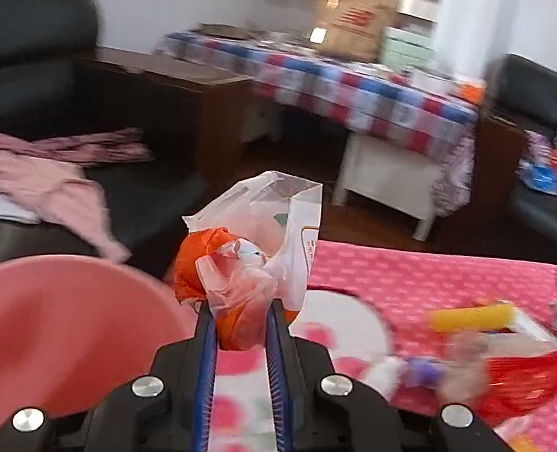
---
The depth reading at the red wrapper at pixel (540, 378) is 9 inches.
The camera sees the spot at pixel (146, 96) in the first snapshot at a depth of 33 inches.
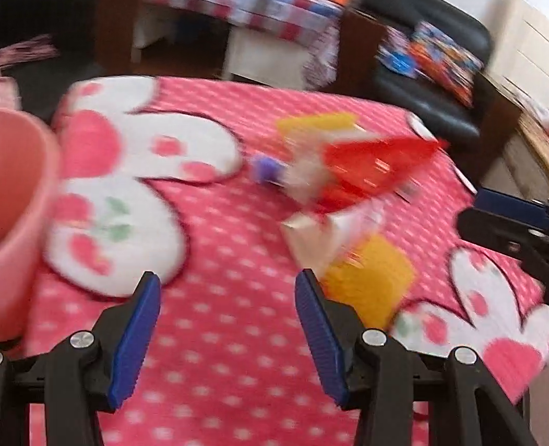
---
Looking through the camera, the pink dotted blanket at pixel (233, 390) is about 7 inches away.
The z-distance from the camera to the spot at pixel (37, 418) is 4 inches.
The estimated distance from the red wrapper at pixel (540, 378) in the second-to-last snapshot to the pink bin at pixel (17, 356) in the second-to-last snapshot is 18 inches.
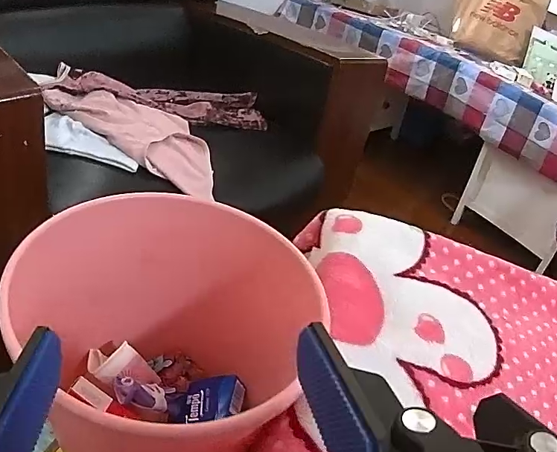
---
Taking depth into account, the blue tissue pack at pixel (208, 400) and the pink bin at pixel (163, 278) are 5 inches apart.
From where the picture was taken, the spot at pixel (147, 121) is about 30 inches away.
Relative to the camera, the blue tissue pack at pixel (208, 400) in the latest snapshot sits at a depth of 16 inches.
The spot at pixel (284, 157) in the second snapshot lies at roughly 13 inches from the camera.
